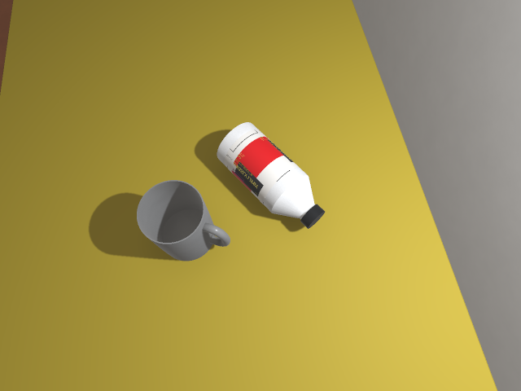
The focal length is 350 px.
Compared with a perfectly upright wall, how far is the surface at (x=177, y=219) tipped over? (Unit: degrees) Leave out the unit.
90
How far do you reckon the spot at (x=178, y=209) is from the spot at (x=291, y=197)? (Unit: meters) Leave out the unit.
0.154
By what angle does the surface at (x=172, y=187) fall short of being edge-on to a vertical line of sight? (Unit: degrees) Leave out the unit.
0
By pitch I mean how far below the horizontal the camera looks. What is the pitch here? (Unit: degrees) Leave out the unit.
68
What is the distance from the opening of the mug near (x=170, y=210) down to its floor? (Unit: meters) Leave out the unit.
0.089
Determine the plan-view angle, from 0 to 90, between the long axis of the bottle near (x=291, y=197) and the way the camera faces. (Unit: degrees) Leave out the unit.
40
